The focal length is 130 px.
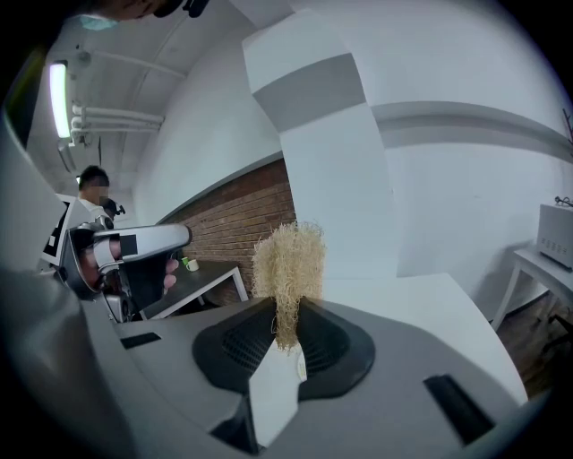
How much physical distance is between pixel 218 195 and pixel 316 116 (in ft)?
3.078

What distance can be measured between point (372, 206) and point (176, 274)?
1.558 m

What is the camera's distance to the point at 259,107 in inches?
23.37

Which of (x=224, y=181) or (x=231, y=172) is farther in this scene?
(x=224, y=181)

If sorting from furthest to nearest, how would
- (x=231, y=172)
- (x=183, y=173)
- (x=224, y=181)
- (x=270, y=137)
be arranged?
(x=183, y=173) > (x=224, y=181) > (x=231, y=172) > (x=270, y=137)

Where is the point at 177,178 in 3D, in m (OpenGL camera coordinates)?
(-1.082, 0.506, -1.072)

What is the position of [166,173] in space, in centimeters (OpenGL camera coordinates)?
(-138.0, 64.9, -117.9)

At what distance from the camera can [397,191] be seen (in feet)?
1.709

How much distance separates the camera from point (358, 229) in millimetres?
481

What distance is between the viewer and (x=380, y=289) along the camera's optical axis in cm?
42.4

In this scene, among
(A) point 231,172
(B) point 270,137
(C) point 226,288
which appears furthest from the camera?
(C) point 226,288

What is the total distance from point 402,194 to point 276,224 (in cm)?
71.6

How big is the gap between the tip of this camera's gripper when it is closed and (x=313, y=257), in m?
0.042

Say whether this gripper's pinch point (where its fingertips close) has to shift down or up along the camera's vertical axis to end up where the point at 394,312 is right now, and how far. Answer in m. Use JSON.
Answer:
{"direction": "down", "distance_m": 0.194}

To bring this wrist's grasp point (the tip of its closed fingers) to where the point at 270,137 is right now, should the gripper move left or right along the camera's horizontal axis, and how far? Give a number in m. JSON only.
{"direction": "left", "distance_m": 0.078}

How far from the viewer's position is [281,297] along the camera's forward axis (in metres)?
0.101

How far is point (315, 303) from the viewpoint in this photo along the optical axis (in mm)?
92

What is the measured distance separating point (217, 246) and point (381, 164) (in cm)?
134.4

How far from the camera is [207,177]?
867 mm

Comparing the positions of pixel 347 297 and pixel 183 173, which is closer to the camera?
pixel 347 297

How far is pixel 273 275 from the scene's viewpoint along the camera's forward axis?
0.350 feet

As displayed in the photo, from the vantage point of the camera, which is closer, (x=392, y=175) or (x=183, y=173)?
(x=392, y=175)

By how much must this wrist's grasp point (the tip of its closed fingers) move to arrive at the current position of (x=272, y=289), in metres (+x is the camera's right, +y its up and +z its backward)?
(-0.005, 0.005, 0.002)

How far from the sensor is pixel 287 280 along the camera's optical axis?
103 millimetres

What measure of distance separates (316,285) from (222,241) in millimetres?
1201

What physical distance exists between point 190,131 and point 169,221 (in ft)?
4.700

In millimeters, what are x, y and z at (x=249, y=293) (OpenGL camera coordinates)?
(-347, -579, -1144)
